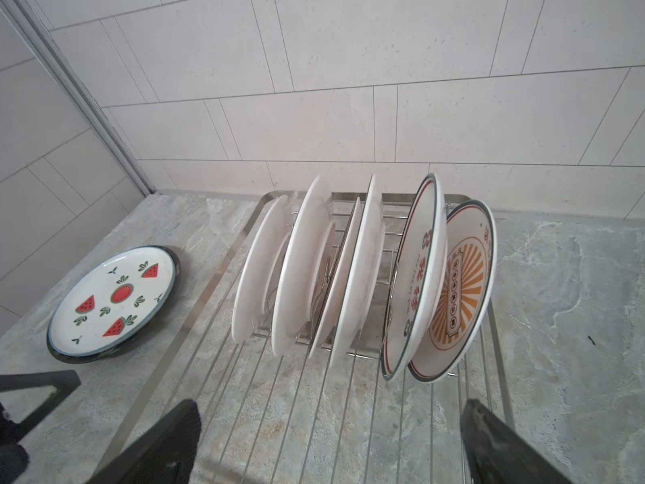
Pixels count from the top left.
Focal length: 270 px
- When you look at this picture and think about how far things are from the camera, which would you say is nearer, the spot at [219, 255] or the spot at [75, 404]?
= spot at [75, 404]
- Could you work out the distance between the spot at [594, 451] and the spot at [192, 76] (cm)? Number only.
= 74.7
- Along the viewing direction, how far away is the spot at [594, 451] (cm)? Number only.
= 25.0
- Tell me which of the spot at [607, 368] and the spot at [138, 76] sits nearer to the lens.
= spot at [607, 368]
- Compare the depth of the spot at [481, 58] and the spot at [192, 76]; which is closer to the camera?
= spot at [481, 58]
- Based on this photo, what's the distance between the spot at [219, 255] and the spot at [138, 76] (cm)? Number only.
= 37.2
